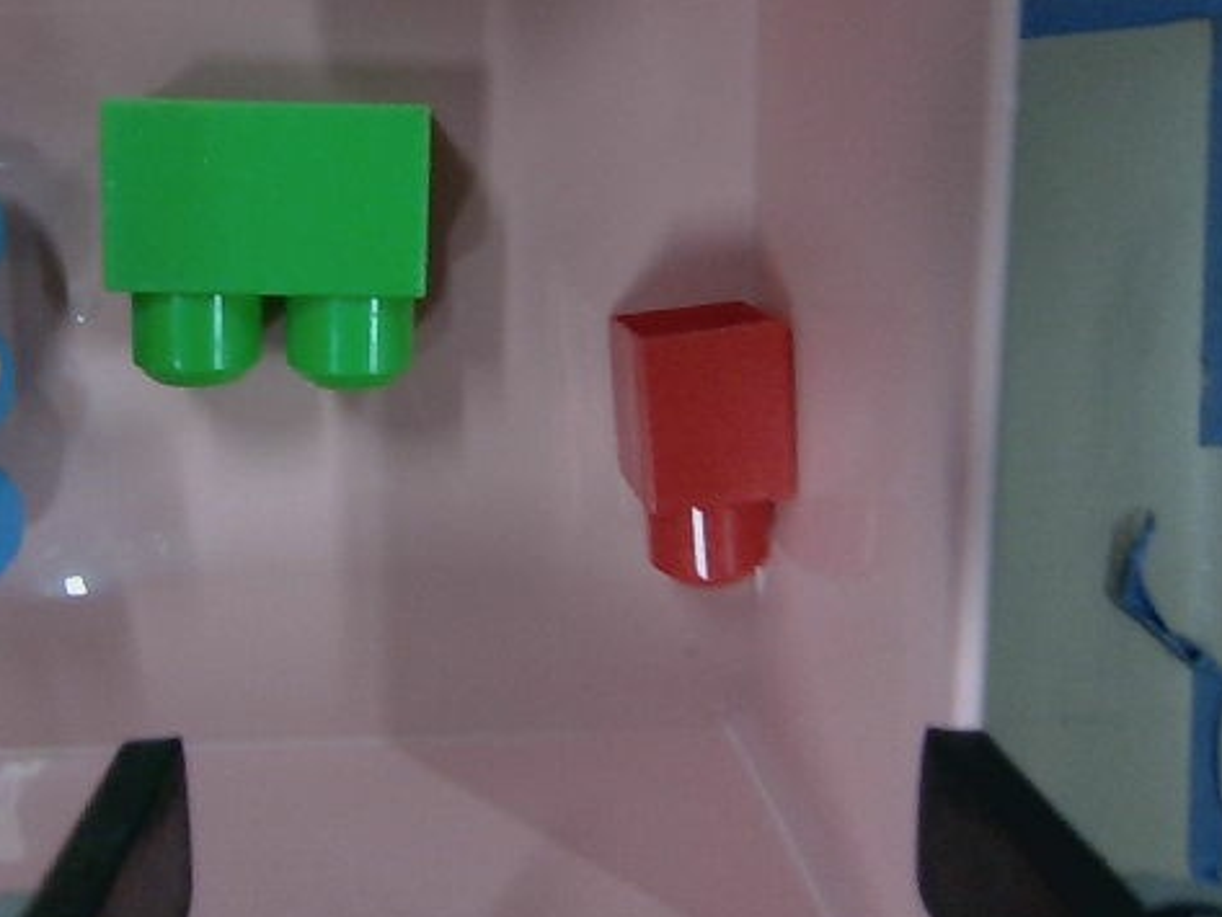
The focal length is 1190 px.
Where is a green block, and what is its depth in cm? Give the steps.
Pixel: (236, 205)
Edges: (103, 239), (423, 248)
Span in pixels = √((423 - 103)² + (248 - 239)²) = 320 px
Real span ≈ 6.4 cm
Depth = focal length × real span / span in pixels = 1190 × 6.4 / 320 = 23.8 cm
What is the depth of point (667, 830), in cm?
26.5
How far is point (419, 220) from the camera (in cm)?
23.8
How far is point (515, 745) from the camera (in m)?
0.30
